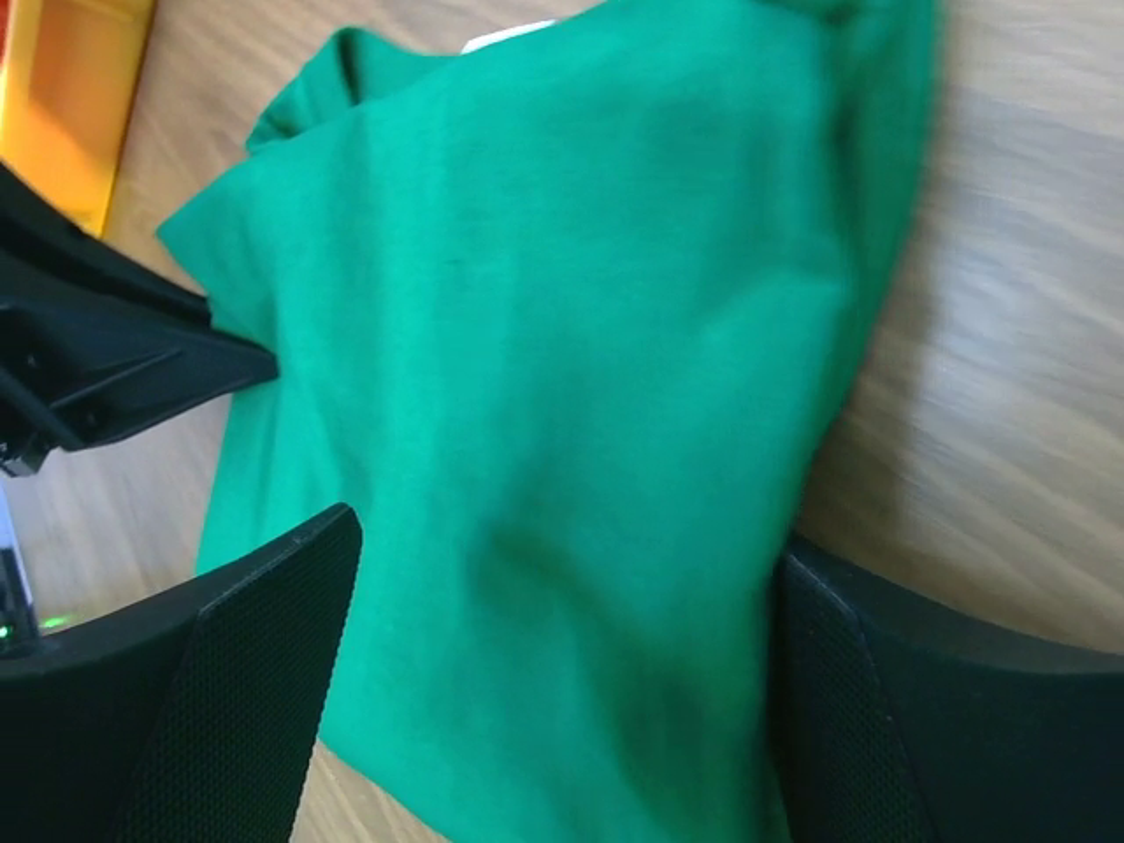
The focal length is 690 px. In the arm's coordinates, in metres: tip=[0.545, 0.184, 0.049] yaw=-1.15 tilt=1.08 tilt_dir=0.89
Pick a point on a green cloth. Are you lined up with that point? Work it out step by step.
Green cloth: pixel (559, 273)
Spot straight below the gripper: (551, 514)
Gap right in the picture ≈ 0.005 m
Gap up in the picture ≈ 0.053 m
Picture right, in the arm's axes = (cos(yaw), sin(yaw)) = (cos(-1.15), sin(-1.15)) = (0.408, -0.913)
Picture up, in the arm's axes = (-sin(yaw), cos(yaw)) = (0.913, 0.408)
Move = gap right · picture right + gap up · picture up = 0.005 · (0.408, -0.913) + 0.053 · (0.913, 0.408) = (0.050, 0.017) m
Target = tip + move = (0.545, 0.184) + (0.050, 0.017) = (0.595, 0.201) m
Distance to move = √(0.050² + 0.017²) = 0.053 m
Lined up (within 0.02 m)? 0.053 ≥ 0.02, so no
